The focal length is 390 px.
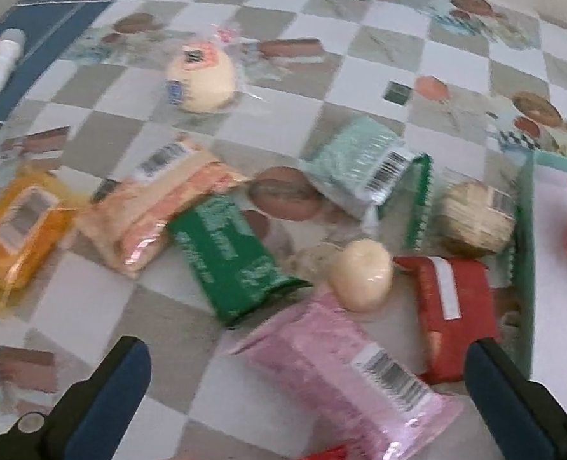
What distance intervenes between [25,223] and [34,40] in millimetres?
346

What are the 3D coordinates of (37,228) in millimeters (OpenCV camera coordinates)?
(-167, -1, 226)

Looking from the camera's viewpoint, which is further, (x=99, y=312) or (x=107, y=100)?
(x=107, y=100)

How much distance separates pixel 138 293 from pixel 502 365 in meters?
0.21

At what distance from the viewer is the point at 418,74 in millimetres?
310

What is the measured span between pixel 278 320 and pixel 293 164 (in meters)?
0.12

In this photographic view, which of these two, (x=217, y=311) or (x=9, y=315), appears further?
(x=9, y=315)

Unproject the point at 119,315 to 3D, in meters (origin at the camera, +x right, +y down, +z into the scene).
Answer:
(-0.105, 0.054, 0.229)

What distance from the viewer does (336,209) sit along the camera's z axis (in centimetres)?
25.5

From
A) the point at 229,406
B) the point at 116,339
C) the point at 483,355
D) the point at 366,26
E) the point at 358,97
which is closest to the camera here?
the point at 483,355

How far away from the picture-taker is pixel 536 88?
0.988 ft

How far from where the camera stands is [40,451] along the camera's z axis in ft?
0.19

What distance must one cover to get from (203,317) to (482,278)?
0.16 meters

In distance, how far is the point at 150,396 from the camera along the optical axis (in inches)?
8.06

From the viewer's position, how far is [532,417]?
0.07 meters

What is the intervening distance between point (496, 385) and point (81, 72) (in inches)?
16.90

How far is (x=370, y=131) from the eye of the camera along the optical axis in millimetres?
248

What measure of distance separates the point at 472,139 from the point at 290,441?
0.25m

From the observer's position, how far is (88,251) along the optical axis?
0.25 metres

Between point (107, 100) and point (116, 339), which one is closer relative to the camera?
point (116, 339)

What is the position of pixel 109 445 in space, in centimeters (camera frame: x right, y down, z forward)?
(-4.2, 5.1, 7.6)

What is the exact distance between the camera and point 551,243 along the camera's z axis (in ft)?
0.74

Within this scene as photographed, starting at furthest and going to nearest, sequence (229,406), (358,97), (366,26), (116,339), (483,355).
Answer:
(366,26), (358,97), (116,339), (229,406), (483,355)
